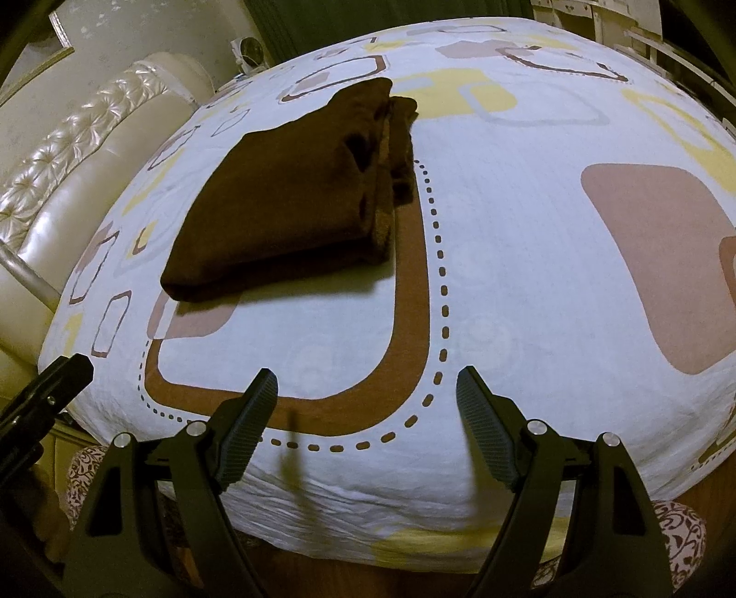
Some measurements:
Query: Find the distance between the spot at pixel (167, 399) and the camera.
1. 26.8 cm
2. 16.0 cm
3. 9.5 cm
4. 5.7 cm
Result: 2.
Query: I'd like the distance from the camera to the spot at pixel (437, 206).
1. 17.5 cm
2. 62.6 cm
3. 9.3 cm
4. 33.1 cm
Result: 1.
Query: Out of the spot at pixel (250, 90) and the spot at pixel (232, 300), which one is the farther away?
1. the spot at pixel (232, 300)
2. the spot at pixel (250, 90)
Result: 2.
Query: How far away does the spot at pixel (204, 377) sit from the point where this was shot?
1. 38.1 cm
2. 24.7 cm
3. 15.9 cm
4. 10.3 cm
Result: 3.
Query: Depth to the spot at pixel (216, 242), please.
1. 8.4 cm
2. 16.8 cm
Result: 2.
